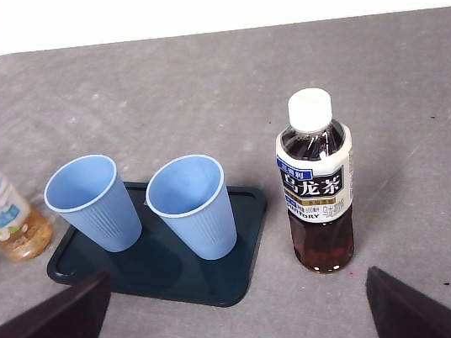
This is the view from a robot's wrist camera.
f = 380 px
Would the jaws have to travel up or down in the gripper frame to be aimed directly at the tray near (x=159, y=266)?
down

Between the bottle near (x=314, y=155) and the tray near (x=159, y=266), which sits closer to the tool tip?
the bottle

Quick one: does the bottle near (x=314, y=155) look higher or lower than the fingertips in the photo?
higher

